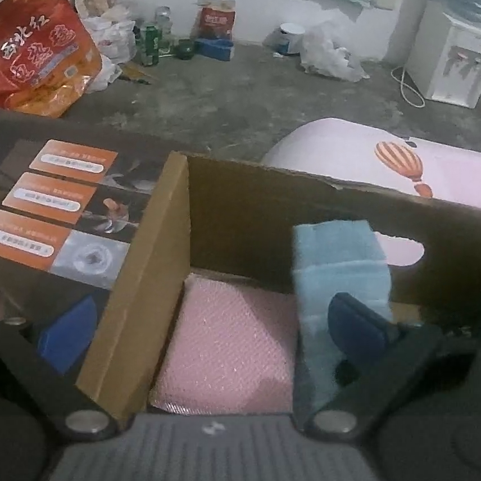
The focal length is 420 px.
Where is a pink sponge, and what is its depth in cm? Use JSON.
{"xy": [231, 352], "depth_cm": 25.8}
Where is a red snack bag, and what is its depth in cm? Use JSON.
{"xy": [31, 55], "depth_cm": 111.5}
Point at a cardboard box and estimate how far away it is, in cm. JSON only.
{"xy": [225, 217], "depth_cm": 29.1}
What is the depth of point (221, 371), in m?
0.249
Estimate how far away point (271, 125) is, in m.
1.277
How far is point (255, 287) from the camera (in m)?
0.319
